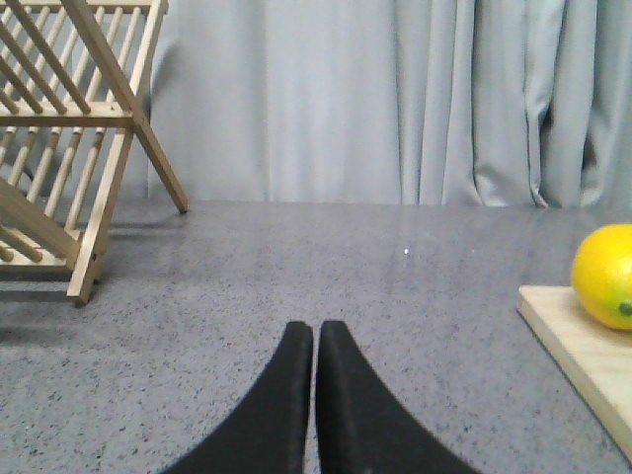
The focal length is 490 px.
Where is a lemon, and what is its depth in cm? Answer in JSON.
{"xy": [604, 274], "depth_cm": 30.7}
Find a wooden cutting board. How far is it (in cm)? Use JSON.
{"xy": [582, 345], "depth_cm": 30.7}
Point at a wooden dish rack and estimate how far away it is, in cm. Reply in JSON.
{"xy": [69, 148], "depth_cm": 47.7}
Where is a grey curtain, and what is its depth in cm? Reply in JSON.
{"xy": [396, 98], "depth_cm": 67.9}
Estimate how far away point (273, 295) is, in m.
0.41
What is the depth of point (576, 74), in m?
0.64
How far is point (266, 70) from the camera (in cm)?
67.4
